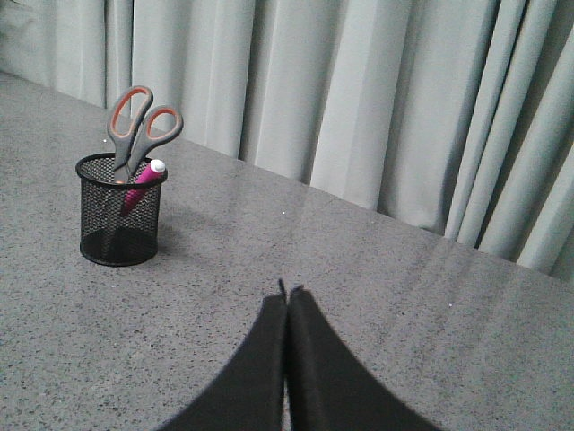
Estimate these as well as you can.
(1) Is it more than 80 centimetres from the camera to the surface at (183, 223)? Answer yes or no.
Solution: no
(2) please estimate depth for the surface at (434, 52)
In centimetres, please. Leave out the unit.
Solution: 68.3
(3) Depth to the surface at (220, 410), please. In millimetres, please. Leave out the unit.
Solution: 65
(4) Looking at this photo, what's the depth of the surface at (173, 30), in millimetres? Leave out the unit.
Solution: 833
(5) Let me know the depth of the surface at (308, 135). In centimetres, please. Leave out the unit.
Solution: 79.5
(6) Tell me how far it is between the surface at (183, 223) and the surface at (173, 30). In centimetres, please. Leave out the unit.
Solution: 44.3
